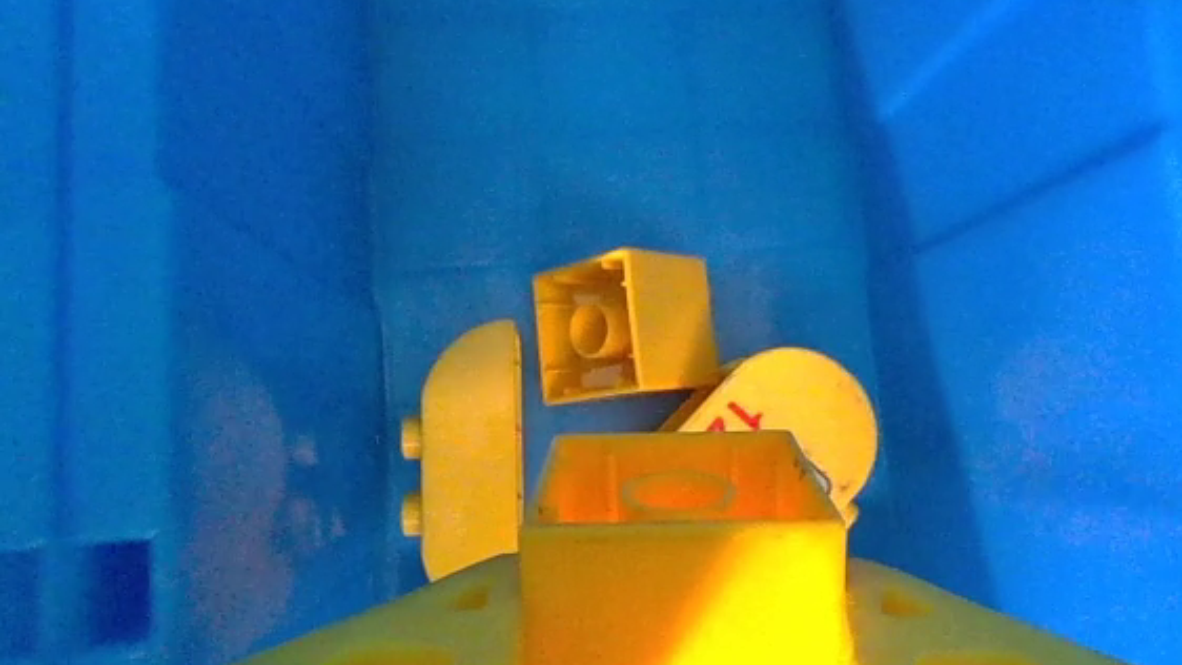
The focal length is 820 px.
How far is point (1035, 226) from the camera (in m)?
0.144
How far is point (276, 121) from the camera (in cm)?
14.1
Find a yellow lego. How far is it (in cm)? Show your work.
Pixel: (623, 314)
Edge pixels: (540, 332), (709, 312)
Size in pixels = √((709 − 540)² + (332 − 312)²) = 170 px
Physical size ≈ 4.1 cm
Distance from the camera = focal length × physical size ÷ size in pixels = 820 × 4.1 ÷ 170 = 19.8 cm
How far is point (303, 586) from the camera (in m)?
0.131
